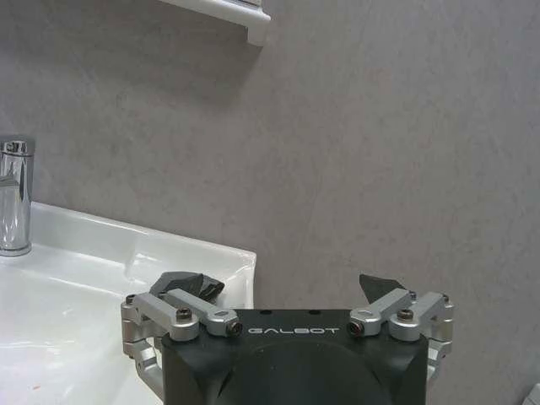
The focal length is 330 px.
Operator: Please report how much more distance separates the camera from the spot at (x=329, y=24) than from the spot at (x=114, y=391).
Robot: About 140mm.
Operator: How far into the scene is the spot at (x=167, y=189), counting from the camera?
Robot: About 602mm.
Operator: What's the camera's distance to the spot at (x=416, y=264)?
Robot: About 661mm.
Operator: depth of the spot at (x=407, y=150)
Robot: About 611mm.
Operator: How far does the spot at (x=495, y=26) lie from the point of view of this shot?
Robot: About 570mm.
